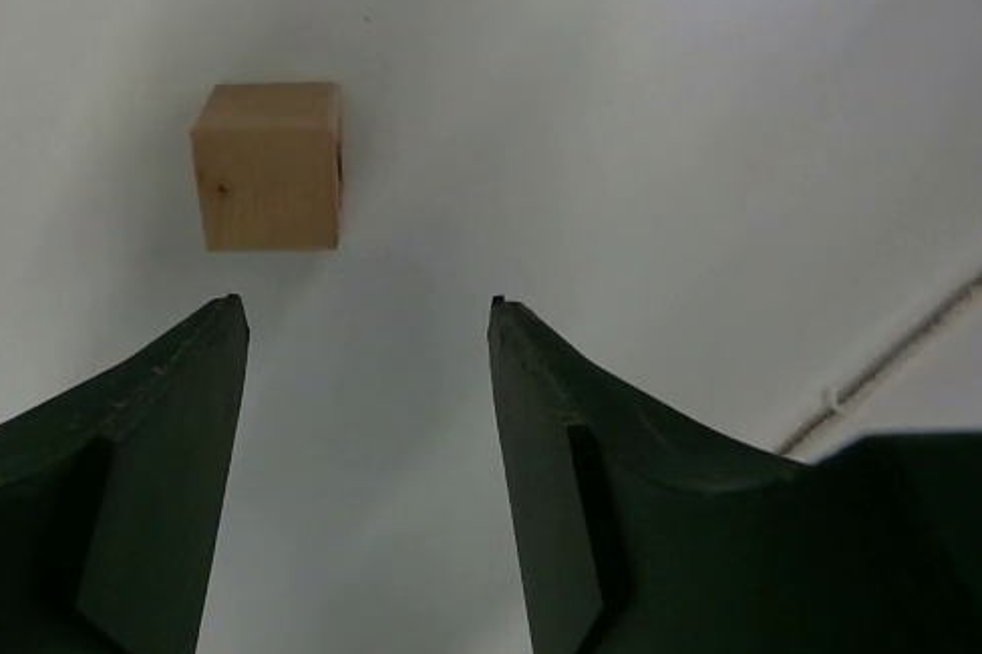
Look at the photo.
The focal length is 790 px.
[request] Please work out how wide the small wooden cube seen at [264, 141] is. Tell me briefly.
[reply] In reality, the small wooden cube seen at [264, 141] is 3.0 centimetres wide.
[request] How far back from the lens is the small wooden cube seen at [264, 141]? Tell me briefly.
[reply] The small wooden cube seen at [264, 141] has a depth from the camera of 16.3 centimetres.
